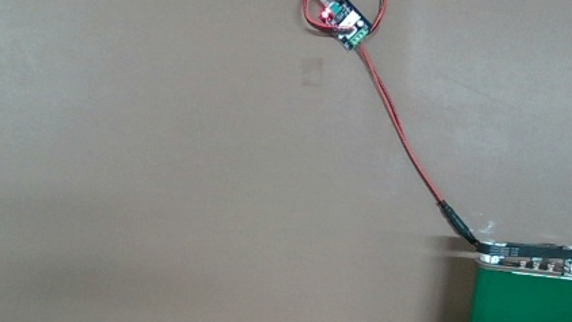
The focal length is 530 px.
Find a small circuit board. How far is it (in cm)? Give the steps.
Location: (340, 14)
Endpoints: (325, 3), (361, 39)
Apparent size = √((361 - 325)² + (39 - 3)²) = 51 px
Actual size ≈ 5.4 cm
Distance from the camera = focal length × actual size / apparent size = 530 × 5.4 / 51 = 56.1 cm
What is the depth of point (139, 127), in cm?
56.3
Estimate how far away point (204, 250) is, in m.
0.579
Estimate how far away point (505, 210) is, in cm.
57.9
